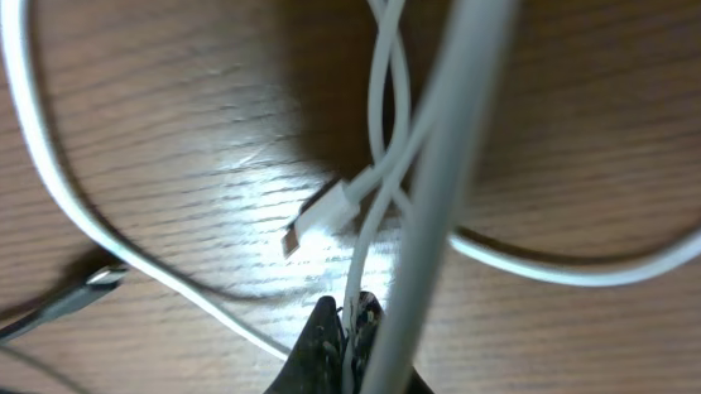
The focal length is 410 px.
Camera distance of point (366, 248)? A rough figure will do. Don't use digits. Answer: eleven centimetres
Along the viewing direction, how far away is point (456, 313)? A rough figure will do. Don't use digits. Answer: twelve centimetres
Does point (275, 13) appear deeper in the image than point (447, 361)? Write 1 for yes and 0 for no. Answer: 0
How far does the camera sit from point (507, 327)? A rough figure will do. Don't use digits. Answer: thirteen centimetres
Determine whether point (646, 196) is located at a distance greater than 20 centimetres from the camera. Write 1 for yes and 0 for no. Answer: 0
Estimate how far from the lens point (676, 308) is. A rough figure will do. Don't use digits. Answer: twelve centimetres
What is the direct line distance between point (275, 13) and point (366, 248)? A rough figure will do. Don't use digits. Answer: six centimetres
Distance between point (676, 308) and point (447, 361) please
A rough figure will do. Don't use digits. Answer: seven centimetres
